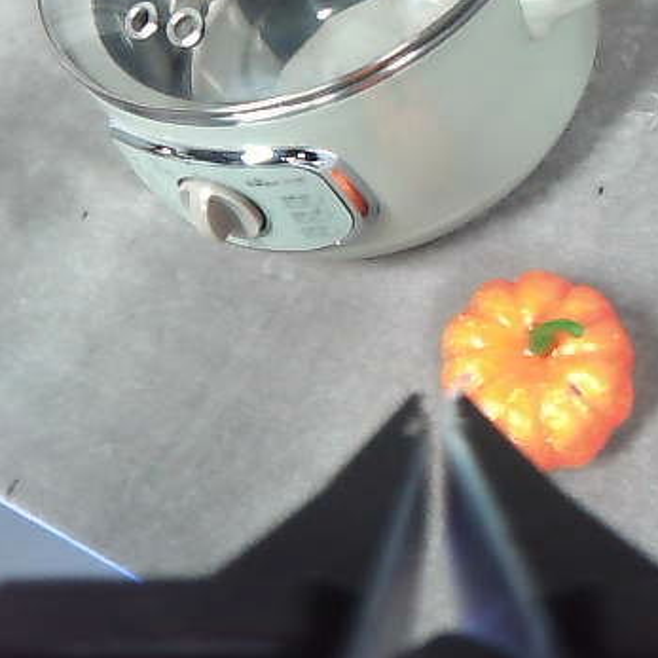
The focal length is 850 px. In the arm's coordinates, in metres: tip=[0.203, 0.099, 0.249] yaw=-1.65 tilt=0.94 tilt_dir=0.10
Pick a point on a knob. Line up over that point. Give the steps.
Knob: at (222, 213)
Where the gripper would land: (573, 630)
Offset right in the picture ≈ -0.130 m
Offset up in the picture ≈ 0.153 m
Picture right, in the arm's axes = (cos(yaw), sin(yaw)) = (cos(-1.65), sin(-1.65)) = (-0.079, -0.997)
Picture up, in the arm's axes = (-sin(yaw), cos(yaw)) = (0.997, -0.079)
Move = offset right × picture right + offset up × picture up = -0.130 × (-0.079, -0.997) + 0.153 × (0.997, -0.079) = (0.163, 0.118) m
Target = tip + move = (0.203, 0.099) + (0.163, 0.118) = (0.366, 0.217) m
Length of the move = √(0.163² + 0.118²) = 0.201 m
Lined up to begin with (within 0.02 m)? 0.201 ≥ 0.02, so no
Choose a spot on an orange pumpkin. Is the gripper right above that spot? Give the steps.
Orange pumpkin: at (539, 351)
Where the gripper would land: (573, 630)
Offset right in the picture ≈ -0.001 m
Offset up in the picture ≈ 0.094 m
Picture right, in the arm's axes = (cos(yaw), sin(yaw)) = (cos(-1.65), sin(-1.65)) = (-0.079, -0.997)
Picture up, in the arm's axes = (-sin(yaw), cos(yaw)) = (0.997, -0.079)
Move = offset right × picture right + offset up × picture up = -0.001 × (-0.079, -0.997) + 0.094 × (0.997, -0.079) = (0.094, -0.006) m
Target = tip + move = (0.203, 0.099) + (0.094, -0.006) = (0.297, 0.093) m
Length of the move = √(0.094² + (-0.006)²) = 0.094 m
Lined up (within 0.02 m)? 0.094 ≥ 0.02, so no
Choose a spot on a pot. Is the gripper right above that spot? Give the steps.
Pot: at (319, 4)
Where the gripper would land: (573, 630)
Offset right in the picture ≈ -0.121 m
Offset up in the picture ≈ 0.336 m
Picture right, in the arm's axes = (cos(yaw), sin(yaw)) = (cos(-1.65), sin(-1.65)) = (-0.079, -0.997)
Picture up, in the arm's axes = (-sin(yaw), cos(yaw)) = (0.997, -0.079)
Move = offset right × picture right + offset up × picture up = -0.121 × (-0.079, -0.997) + 0.336 × (0.997, -0.079) = (0.345, 0.094) m
Target = tip + move = (0.203, 0.099) + (0.345, 0.094) = (0.548, 0.193) m
Length of the move = √(0.345² + 0.094²) = 0.358 m
Lined up (within 0.02 m)? 0.358 ≥ 0.02, so no
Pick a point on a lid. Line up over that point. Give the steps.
Lid: at (256, 4)
Where the gripper would land: (573, 630)
Offset right in the picture ≈ -0.151 m
Offset up in the picture ≈ 0.324 m
Picture right, in the arm's axes = (cos(yaw), sin(yaw)) = (cos(-1.65), sin(-1.65)) = (-0.079, -0.997)
Picture up, in the arm's axes = (-sin(yaw), cos(yaw)) = (0.997, -0.079)
Move = offset right × picture right + offset up × picture up = -0.151 × (-0.079, -0.997) + 0.324 × (0.997, -0.079) = (0.335, 0.125) m
Target = tip + move = (0.203, 0.099) + (0.335, 0.125) = (0.538, 0.224) m
Length of the move = √(0.335² + 0.125²) = 0.358 m
Lined up to begin with (within 0.02 m)? 0.358 ≥ 0.02, so no
